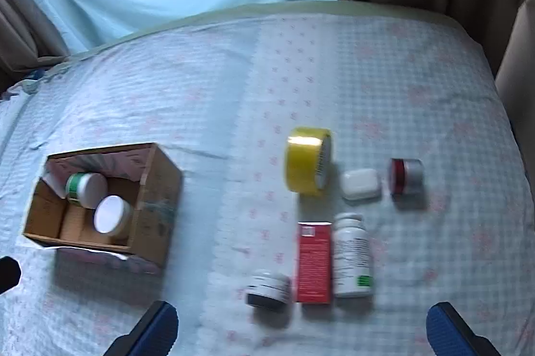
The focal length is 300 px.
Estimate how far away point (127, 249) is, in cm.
33.0
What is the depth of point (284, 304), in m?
0.353
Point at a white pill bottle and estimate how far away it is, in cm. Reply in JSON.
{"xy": [351, 266], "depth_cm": 34.5}
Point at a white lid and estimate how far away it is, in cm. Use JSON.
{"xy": [114, 212], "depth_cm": 41.7}
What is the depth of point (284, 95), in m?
0.497
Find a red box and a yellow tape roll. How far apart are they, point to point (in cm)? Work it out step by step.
Red box: pixel (314, 236), depth ≈ 37.1 cm
Yellow tape roll: pixel (309, 145), depth ≈ 35.6 cm
Offset in the image plane ≈ 11.3 cm
Depth offset = 37.1 − 35.6 = 1.5 cm
Straight-line distance = √(offset in the image plane² + depth offset²) = √(11.3² + 1.5²) = 11.4 cm
